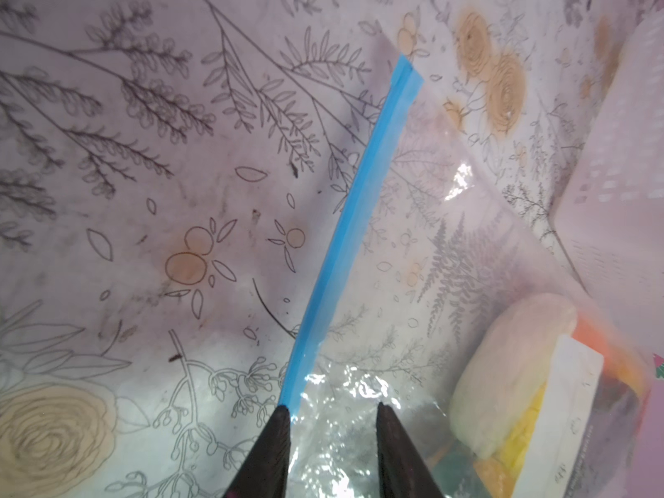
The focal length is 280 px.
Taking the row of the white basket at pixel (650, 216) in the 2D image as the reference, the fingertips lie below it.
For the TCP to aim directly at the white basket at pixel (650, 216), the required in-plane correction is 20.3 cm right and 3.2 cm up.
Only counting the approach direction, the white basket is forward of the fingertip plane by 10.7 cm.
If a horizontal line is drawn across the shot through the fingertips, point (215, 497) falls below it.
